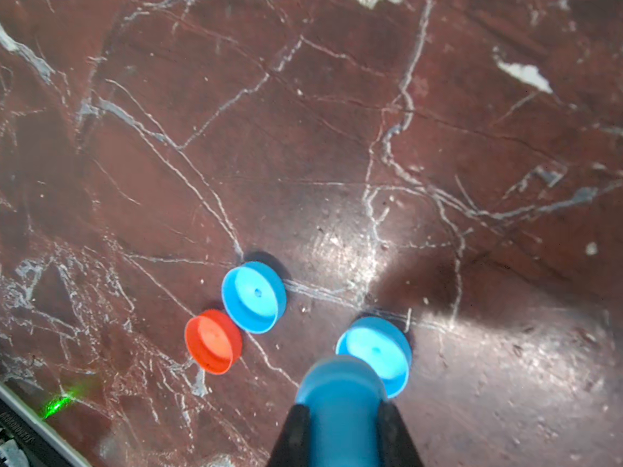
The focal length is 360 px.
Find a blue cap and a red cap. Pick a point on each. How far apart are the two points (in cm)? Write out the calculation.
Blue cap: pixel (254, 297), depth ≈ 15.1 cm
Red cap: pixel (211, 333), depth ≈ 16.6 cm
Difference in the image plane ≈ 3.0 cm
Depth difference = 16.6 − 15.1 = 1.5 cm
Total distance = √(difference in the image plane² + depth difference²) = √(3.0² + 1.5²) = 3.4 cm
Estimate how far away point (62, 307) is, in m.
0.216
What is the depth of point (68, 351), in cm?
22.6
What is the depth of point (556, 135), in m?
0.096
